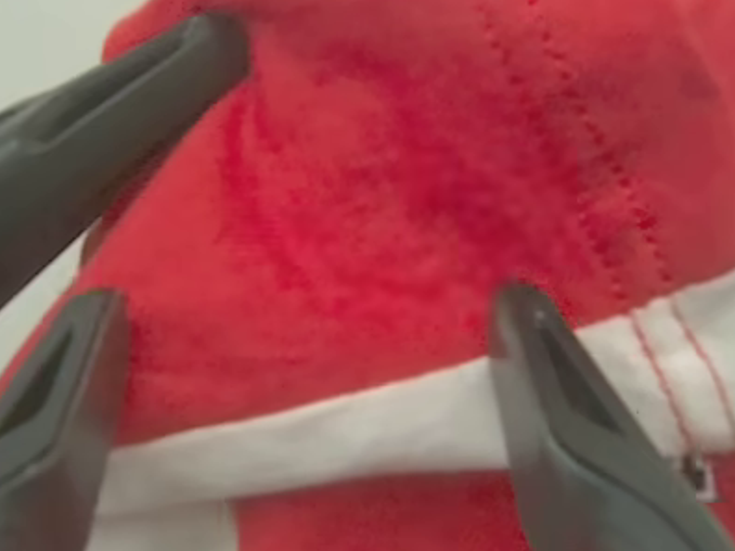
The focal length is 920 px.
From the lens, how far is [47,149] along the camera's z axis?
11.8cm

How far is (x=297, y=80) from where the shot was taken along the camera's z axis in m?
0.13

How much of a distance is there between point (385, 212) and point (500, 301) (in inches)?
0.88

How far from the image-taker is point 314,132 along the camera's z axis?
12.7cm

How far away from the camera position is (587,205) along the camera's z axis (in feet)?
0.38

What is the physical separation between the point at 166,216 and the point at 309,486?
1.68 inches

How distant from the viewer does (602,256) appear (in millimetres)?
114

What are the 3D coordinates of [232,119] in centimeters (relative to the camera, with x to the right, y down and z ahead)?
(-1.9, -2.3, 13.1)

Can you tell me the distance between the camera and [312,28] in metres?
0.13

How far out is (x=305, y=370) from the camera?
4.63 inches

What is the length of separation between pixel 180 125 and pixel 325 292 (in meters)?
0.03

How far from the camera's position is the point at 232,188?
0.421ft

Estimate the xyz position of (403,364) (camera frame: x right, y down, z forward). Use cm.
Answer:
(0.5, 1.1, 11.8)

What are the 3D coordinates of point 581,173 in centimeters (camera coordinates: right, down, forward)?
(2.7, -1.3, 11.5)

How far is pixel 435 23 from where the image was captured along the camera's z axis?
11.9 cm

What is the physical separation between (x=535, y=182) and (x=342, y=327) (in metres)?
0.03
